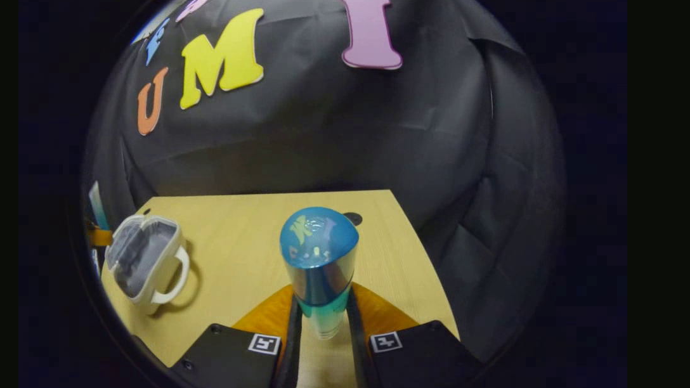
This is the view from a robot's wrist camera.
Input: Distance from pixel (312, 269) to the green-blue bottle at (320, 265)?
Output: 0.004 m
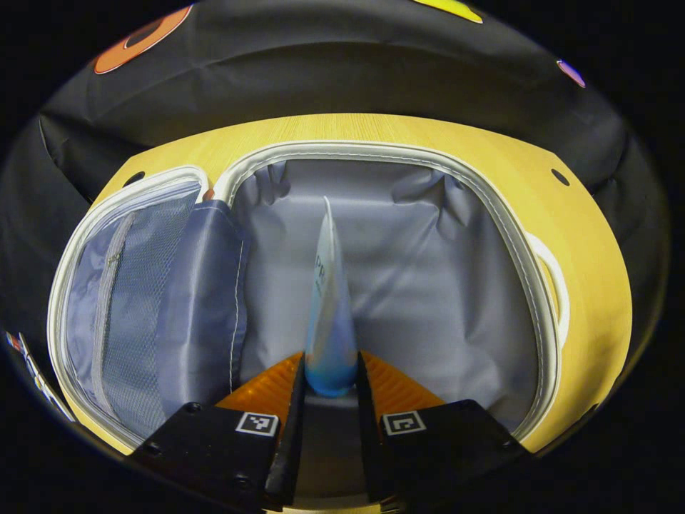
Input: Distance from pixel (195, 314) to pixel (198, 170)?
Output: 0.132 m
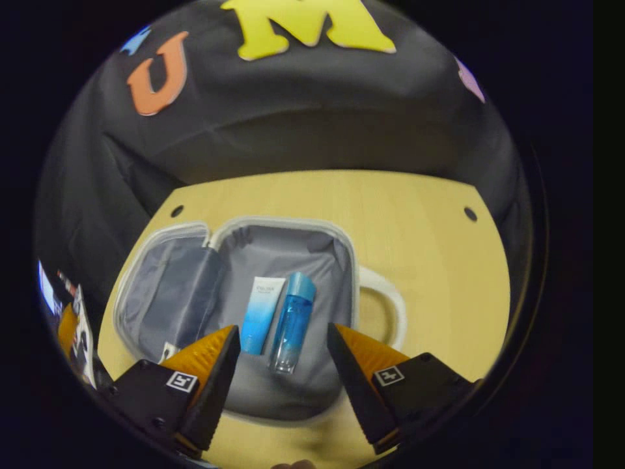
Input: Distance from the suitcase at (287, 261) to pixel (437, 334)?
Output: 0.272 m
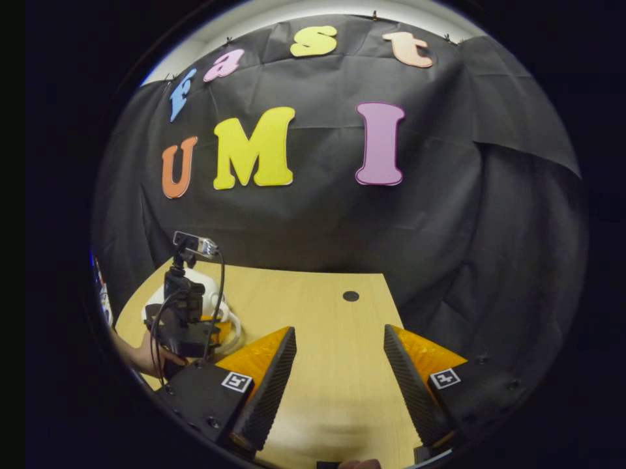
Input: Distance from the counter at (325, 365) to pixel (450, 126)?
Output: 0.955 m
